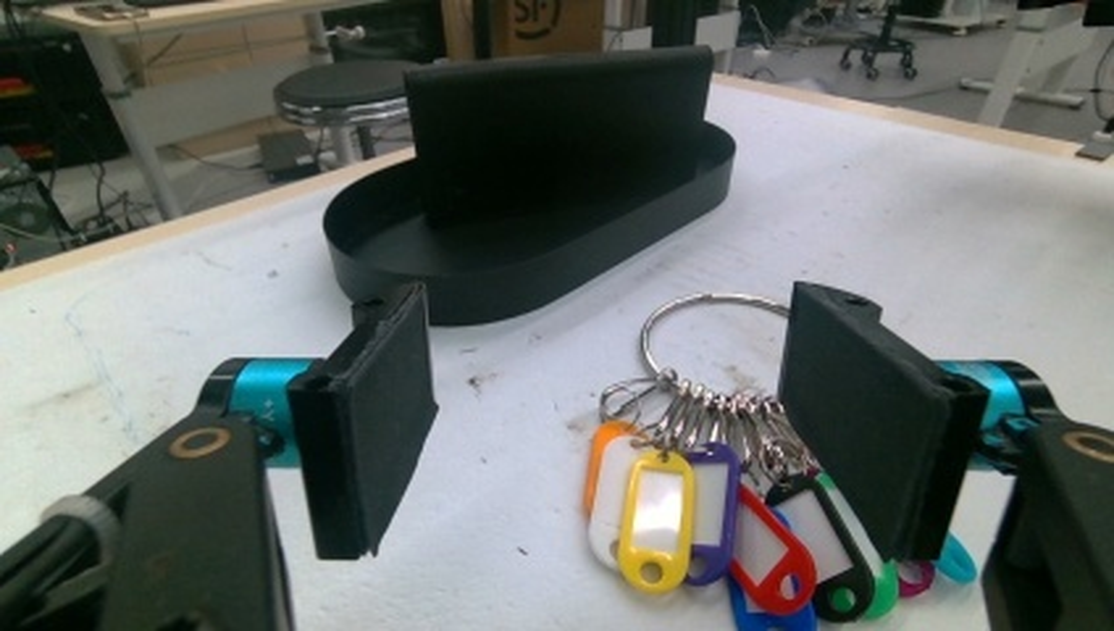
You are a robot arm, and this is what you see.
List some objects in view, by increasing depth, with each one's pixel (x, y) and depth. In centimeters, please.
- black oval tray: [345, 248], 33.3 cm
- black round stool: [361, 95], 105.2 cm
- office chair: [870, 46], 314.1 cm

